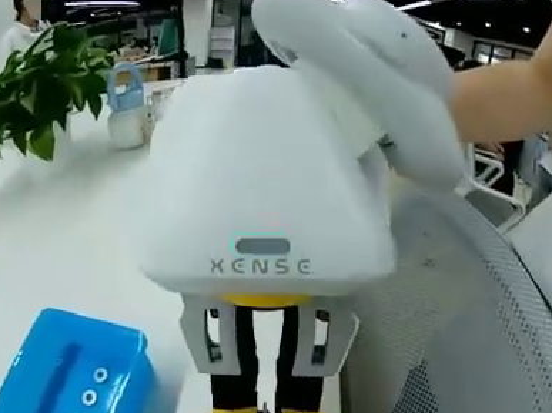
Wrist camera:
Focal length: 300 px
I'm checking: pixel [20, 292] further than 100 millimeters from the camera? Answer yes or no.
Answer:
yes
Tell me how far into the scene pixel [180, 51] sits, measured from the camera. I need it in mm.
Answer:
1566 millimeters
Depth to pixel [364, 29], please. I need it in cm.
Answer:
4.5 centimeters
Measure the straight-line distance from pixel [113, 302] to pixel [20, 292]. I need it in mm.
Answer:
154 millimeters
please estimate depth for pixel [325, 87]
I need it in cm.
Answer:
5.2 centimeters
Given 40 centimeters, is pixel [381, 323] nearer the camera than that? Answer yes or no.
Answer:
yes
